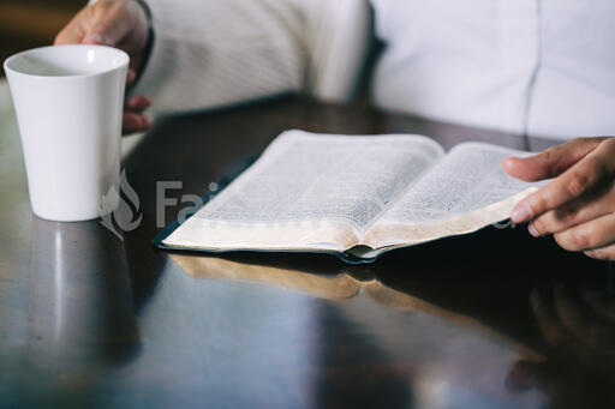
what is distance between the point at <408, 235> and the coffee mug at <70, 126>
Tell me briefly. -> Approximately 9.2 inches.
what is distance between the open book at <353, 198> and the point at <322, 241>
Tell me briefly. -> Approximately 2.3 inches.
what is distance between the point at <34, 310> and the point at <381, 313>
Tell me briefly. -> Approximately 8.2 inches.
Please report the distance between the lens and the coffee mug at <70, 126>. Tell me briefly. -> Roughly 27.2 inches from the viewpoint.
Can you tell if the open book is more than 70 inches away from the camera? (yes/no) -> No
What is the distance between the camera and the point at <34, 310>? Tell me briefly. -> Roughly 24.6 inches.
